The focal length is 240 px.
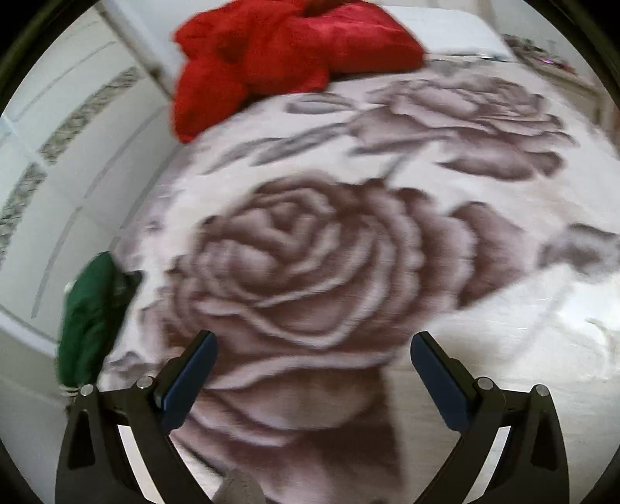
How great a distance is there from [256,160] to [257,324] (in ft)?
1.22

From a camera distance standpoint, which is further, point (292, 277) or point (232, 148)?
point (232, 148)

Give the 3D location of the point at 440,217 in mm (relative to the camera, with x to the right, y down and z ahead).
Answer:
(160, -60, 261)

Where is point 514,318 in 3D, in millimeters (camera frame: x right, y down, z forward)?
(203, 52, 171)

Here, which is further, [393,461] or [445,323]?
[445,323]

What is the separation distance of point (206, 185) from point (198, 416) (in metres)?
0.49

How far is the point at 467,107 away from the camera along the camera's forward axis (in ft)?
1.12

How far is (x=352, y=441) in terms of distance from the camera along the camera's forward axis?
0.566ft

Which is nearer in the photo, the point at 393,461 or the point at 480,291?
the point at 393,461

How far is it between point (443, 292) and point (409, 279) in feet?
0.13

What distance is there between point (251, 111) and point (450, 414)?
929 mm

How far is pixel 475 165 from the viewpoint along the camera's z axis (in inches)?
10.81

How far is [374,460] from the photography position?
0.509ft

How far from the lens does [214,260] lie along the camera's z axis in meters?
0.35

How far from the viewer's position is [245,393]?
226mm

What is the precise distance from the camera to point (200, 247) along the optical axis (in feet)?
1.27

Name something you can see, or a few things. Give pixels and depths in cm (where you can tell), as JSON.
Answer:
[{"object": "green garment", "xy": [93, 318]}, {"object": "rose-print blanket", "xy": [310, 252], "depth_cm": 29.9}, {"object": "crumpled red garment", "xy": [287, 54]}]

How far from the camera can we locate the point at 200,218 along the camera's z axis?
0.44 meters
